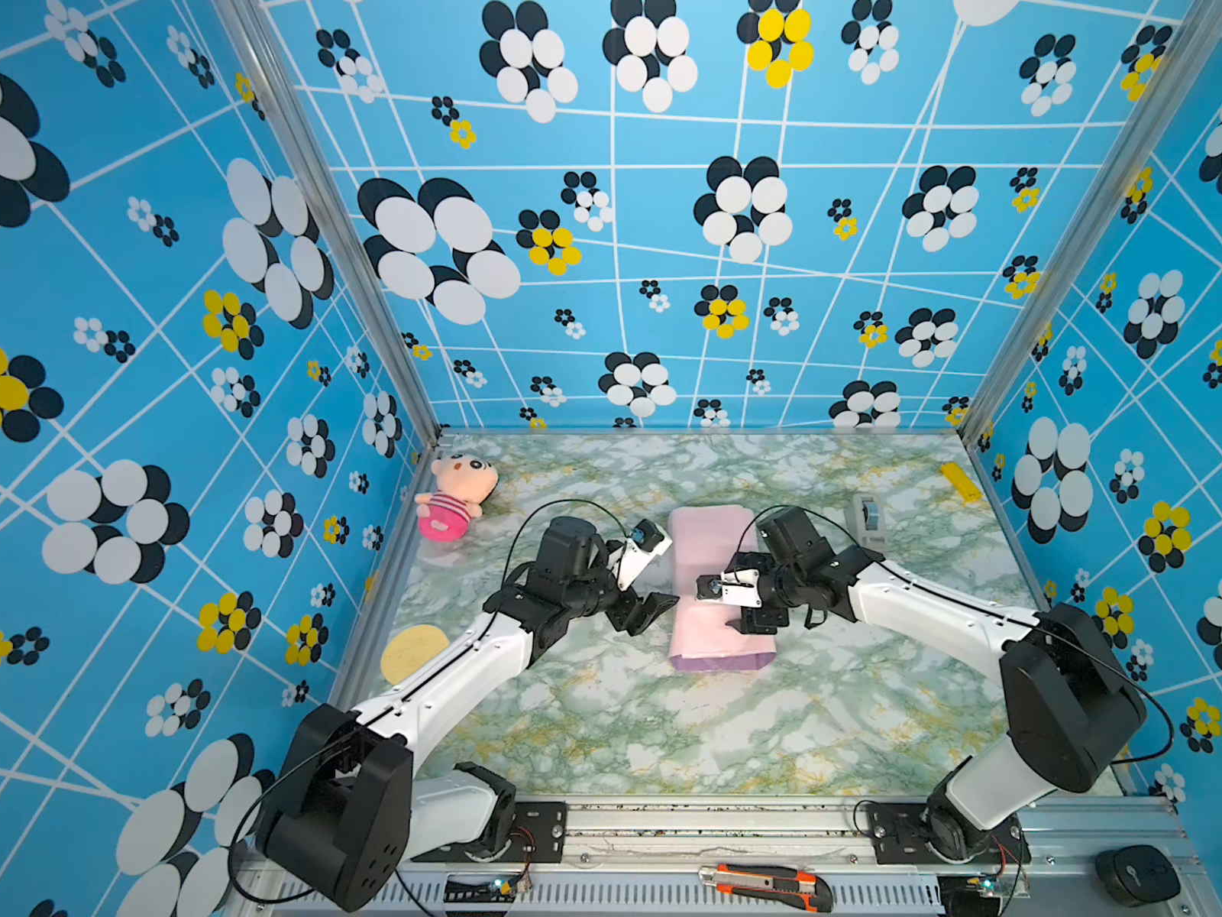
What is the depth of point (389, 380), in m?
1.106
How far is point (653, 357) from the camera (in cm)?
113.1
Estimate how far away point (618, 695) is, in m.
0.877
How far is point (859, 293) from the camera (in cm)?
102.3
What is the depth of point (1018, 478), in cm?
111.7
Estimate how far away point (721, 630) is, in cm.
86.9
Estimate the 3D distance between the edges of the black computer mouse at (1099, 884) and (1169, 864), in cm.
9.6
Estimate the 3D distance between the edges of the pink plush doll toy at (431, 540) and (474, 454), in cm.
17.6
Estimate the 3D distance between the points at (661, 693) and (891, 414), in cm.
78.1
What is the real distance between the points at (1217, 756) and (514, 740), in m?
0.931
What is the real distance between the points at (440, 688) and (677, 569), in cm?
49.0
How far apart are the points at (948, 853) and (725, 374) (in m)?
0.857
